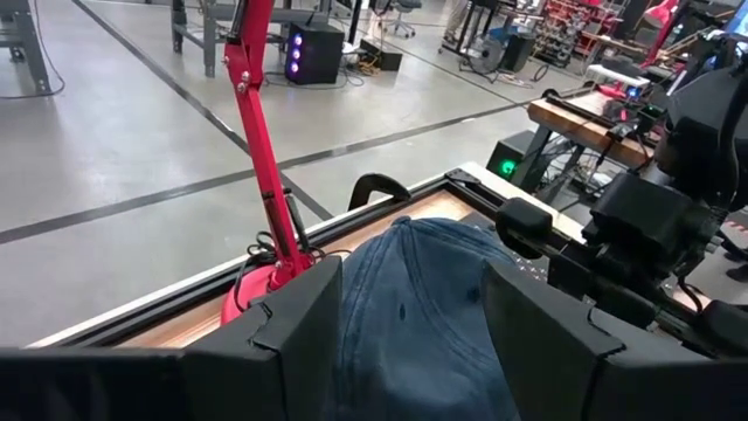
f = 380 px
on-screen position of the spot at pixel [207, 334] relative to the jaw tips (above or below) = below
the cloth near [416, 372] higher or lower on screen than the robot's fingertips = lower
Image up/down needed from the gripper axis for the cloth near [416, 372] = down
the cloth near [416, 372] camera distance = 18.7 cm
